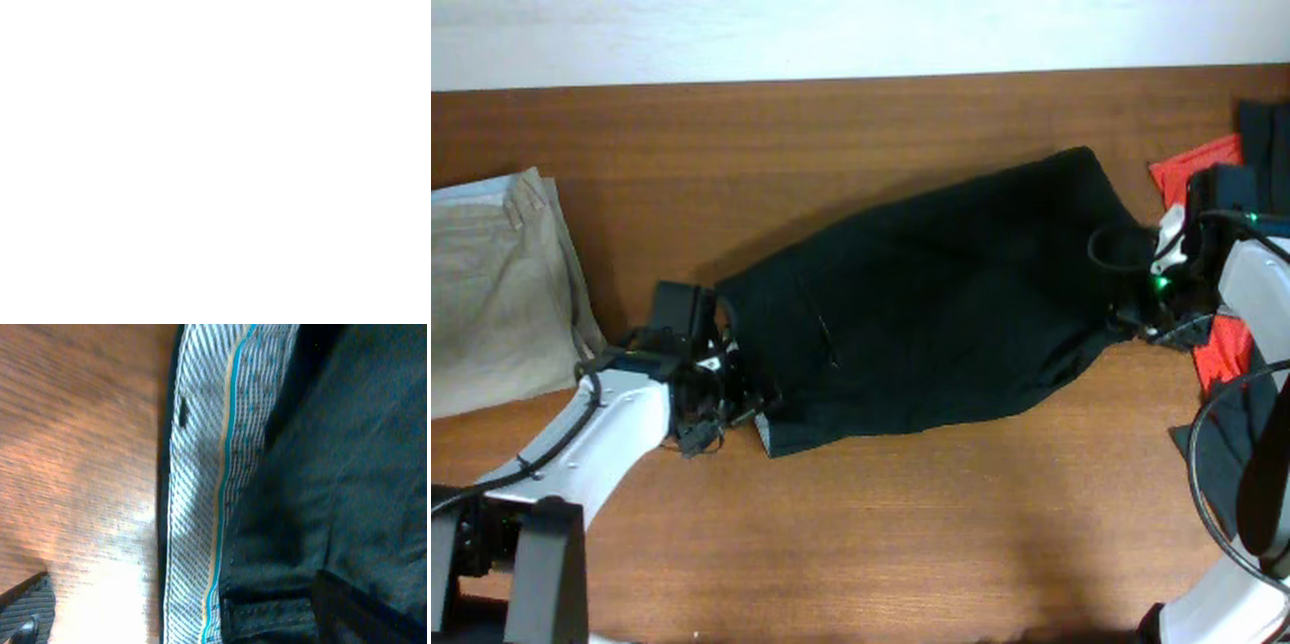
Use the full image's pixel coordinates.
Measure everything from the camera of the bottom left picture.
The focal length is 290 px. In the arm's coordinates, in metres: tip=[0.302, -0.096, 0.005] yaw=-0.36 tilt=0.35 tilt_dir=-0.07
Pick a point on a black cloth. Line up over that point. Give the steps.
Black cloth: pixel (353, 457)
Where the gripper would land: (171, 566)
Error right in the image ≈ 0.081 m
Error up in the image ≈ 0.034 m
Image right, in the arm's axes = (cos(yaw), sin(yaw)) = (cos(-0.36), sin(-0.36)) = (0.936, -0.352)
Image up, in the arm's axes = (-sin(yaw), cos(yaw)) = (0.352, 0.936)
Move = error right · image right + error up · image up = 0.081 · (0.936, -0.352) + 0.034 · (0.352, 0.936) = (0.088, 0.003) m
New position = tip + move = (0.302, -0.096) + (0.088, 0.003) = (0.390, -0.093) m
Distance to move = √(0.088² + 0.003²) = 0.088 m
Lined up to begin with (within 0.02 m)? 0.088 ≥ 0.02, so no
